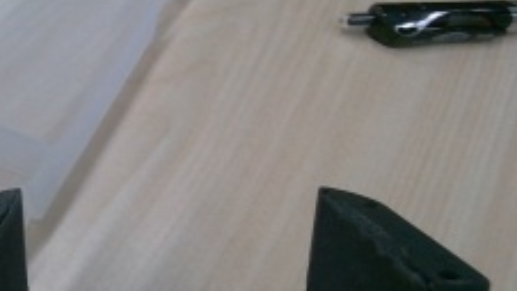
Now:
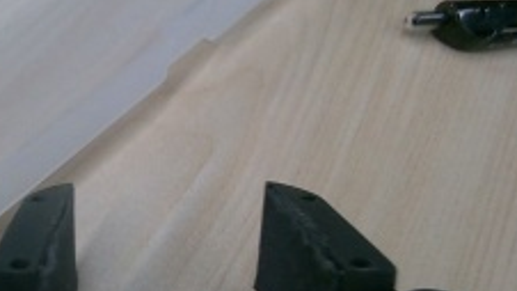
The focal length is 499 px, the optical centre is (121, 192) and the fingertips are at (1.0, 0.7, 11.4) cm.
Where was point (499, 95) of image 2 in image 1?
[420, 83]
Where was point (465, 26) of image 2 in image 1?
[391, 26]
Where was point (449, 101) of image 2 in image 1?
[375, 89]
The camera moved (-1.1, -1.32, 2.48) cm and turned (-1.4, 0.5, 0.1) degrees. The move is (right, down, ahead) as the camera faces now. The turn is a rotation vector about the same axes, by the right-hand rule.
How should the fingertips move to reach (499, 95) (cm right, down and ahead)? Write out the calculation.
Same point in image 1: (420, 83)
Lens distortion: small
Corrected for the turn = (420, 83) rotated by (1.4, -0.5, -0.1) degrees = (416, 70)
Parallax in x = 416 - 499 = -83 px
Pixels from centre = 416 - 121 = 295 px
Depth = (focal length * move right - pixels from centre * move ahead) / parallax = (499 * (-1.1) - 295 * 2.48) / (-83) = (-548.9 - 731.6) / (-83) = -1280.5 / (-83) = 15.4 cm
Right of the camera ~ 11.8 cm
Down from the camera ~ -3.1 cm
From the fingertips = (right, down, depth) - fingertips = (11.8, -3.1, 15.4) - (1.0, 0.7, 11.4) = (10.8, -3.8, 4.0) cm
Would the fingertips close on that exact spot? no
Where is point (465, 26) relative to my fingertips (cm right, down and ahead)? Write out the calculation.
Same point in image 1: (391, 26)
Lens distortion: small
Corrected for the turn = (391, 26) rotated by (1.4, -0.5, -0.1) degrees = (387, 13)
Parallax in x = 387 - 465 = -78 px
Pixels from centre = 387 - 121 = 266 px
Depth = (focal length * move right - pixels from centre * move ahead) / parallax = (499 * (-1.1) - 266 * 2.48) / (-78) = (-548.9 - 659.68) / (-78) = -1208.58 / (-78) = 15.5 cm
Right of the camera = (x - centre x) * depth / focal length = (465 - 121) * 15.5 / 499 = 10.7 cm
Down from the camera = (y - centre y) * depth / focal length = (26 - 192) * 15.5 / 499 = -5.2 cm
From the fingertips = (right, down, depth) - fingertips = (10.7, -5.2, 15.5) - (1.0, 0.7, 11.4) = (9.7, -5.9, 4.1) cm
Would the fingertips close on that exact spot? no
